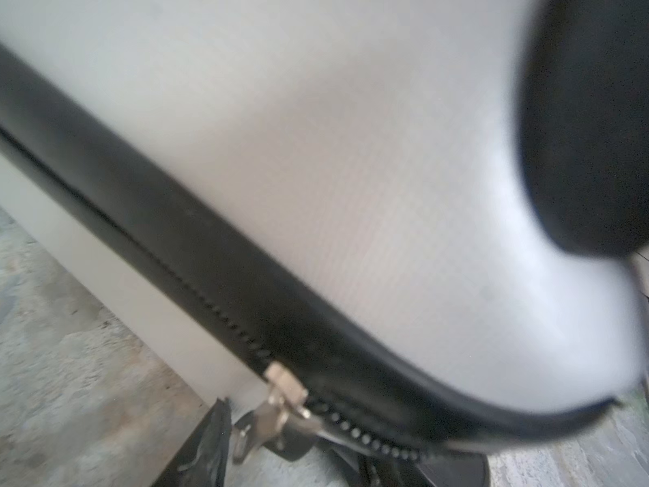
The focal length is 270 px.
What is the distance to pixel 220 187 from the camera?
0.167 ft

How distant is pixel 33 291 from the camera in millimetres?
121

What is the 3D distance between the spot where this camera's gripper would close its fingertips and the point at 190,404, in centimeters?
6.5

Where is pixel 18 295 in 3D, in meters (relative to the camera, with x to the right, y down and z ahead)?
(-0.152, 0.024, 0.117)

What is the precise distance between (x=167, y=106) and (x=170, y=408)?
0.417 ft

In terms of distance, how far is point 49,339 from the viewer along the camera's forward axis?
11.2 cm

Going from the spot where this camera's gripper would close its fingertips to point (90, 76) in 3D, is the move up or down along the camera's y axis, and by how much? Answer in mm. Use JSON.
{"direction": "up", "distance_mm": 86}

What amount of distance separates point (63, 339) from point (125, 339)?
0.03 metres

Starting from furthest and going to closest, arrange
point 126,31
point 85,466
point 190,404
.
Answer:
point 190,404 > point 85,466 > point 126,31

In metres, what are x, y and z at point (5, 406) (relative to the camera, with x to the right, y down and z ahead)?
(-0.129, 0.062, 0.092)

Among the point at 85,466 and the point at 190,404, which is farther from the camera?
the point at 190,404

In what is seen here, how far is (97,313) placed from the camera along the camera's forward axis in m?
0.13

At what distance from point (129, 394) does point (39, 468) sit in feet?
0.12

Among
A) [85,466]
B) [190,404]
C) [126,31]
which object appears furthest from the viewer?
[190,404]

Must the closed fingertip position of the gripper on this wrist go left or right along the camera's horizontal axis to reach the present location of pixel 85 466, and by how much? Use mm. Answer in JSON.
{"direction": "left", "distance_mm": 83}

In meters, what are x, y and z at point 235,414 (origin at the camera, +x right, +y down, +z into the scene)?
(-0.032, 0.057, 0.091)

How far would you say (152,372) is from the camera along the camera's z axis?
0.404 feet

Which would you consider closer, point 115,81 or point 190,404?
point 115,81

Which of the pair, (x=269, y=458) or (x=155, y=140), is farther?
(x=269, y=458)

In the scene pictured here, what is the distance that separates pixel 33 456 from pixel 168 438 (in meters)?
0.05

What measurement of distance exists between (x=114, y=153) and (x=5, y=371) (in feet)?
0.41

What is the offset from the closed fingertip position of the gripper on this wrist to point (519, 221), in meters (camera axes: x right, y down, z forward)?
(0.046, -0.059, -0.038)

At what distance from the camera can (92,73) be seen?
0.159ft

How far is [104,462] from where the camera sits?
96 mm

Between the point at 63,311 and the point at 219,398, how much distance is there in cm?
10.0

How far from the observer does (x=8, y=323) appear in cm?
10.8

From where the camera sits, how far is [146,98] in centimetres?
4.7
